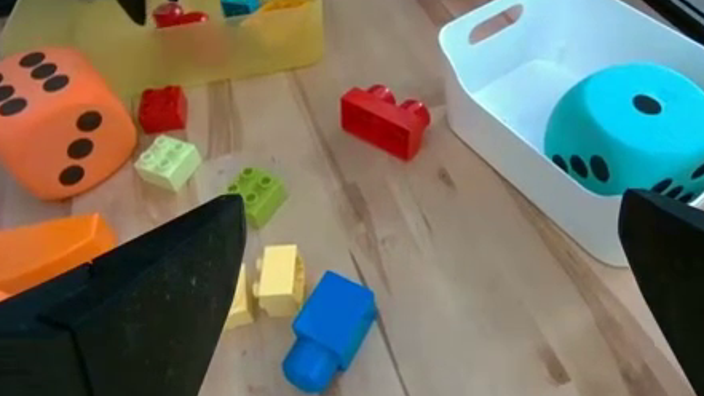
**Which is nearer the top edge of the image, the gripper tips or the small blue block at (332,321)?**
The gripper tips are nearer the top of the image than the small blue block at (332,321).

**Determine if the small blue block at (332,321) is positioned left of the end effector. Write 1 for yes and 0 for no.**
1

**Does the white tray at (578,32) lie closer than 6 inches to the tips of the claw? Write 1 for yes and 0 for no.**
0

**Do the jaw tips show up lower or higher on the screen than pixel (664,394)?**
In the photo, the jaw tips appear higher than pixel (664,394).

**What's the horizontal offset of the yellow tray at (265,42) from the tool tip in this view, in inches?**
Just about 4.8 inches left.

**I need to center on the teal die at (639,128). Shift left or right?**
Right!

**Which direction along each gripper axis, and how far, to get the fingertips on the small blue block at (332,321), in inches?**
It's 1.8 inches left, 5.5 inches down and 5.1 inches forward in the gripper's frame.

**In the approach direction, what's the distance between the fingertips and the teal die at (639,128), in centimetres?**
The teal die at (639,128): 17.9 centimetres.

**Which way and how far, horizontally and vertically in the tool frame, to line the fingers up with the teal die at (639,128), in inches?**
Aligning the claw with the teal die at (639,128) in gripper coordinates takes 4.9 inches right and 1.8 inches down.

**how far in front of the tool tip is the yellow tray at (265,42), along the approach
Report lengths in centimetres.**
Close to 33.7 centimetres.

